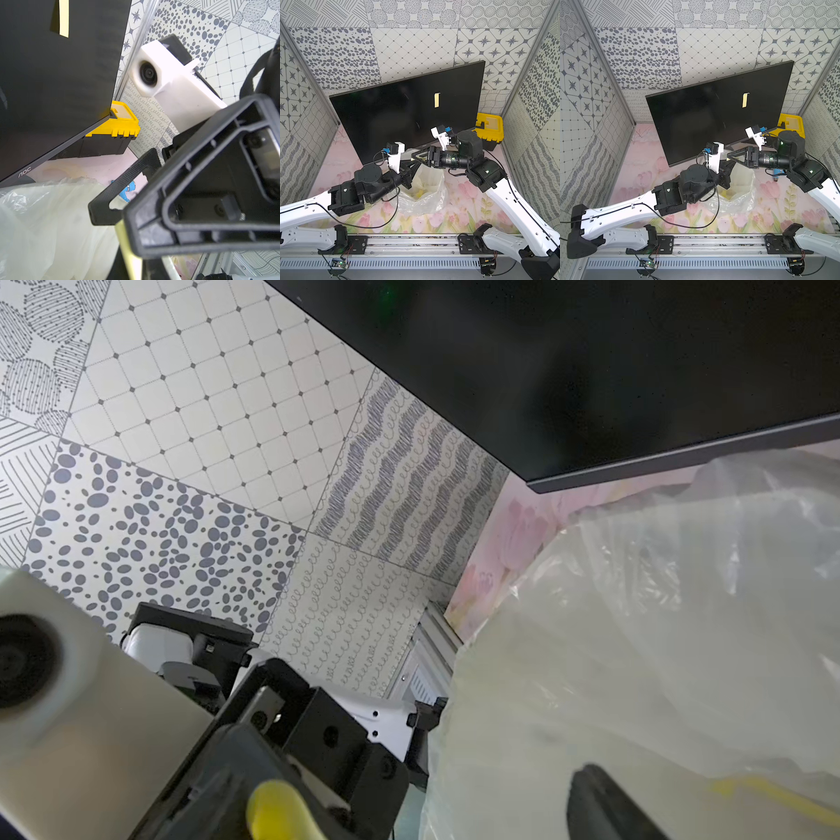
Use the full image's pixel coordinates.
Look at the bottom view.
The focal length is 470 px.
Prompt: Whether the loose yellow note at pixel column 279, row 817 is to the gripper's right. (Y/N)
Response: N

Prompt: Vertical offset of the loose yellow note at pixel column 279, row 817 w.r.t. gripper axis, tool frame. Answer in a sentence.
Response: The up/down offset of the loose yellow note at pixel column 279, row 817 from the tool axis, in the gripper's own frame, is 0.5 centimetres down.

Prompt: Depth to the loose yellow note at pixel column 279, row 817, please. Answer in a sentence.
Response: From the look of it, the loose yellow note at pixel column 279, row 817 is 9.7 centimetres from the camera.

